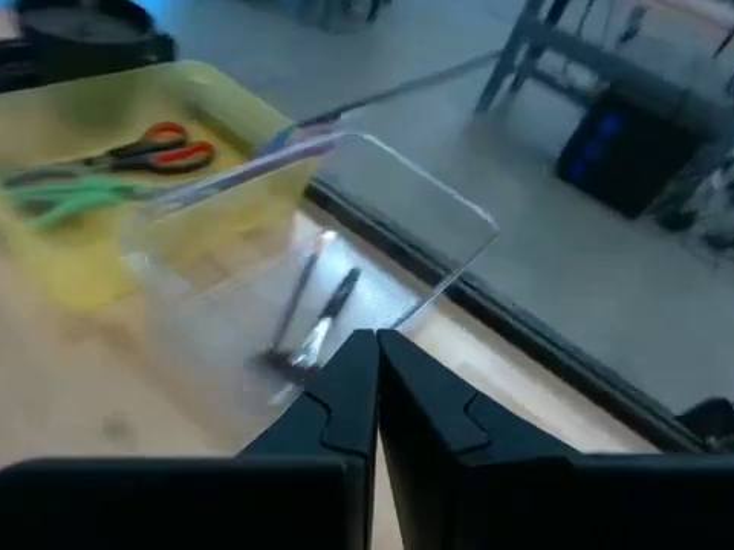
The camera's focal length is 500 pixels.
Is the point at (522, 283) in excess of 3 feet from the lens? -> yes
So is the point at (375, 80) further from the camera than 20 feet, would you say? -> no
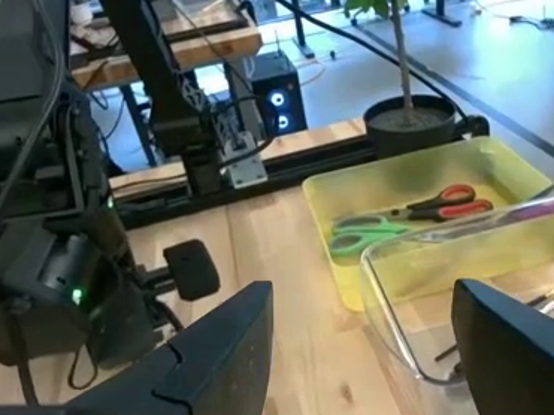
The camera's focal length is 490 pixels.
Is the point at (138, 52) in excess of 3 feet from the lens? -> no
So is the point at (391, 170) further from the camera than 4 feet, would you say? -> no
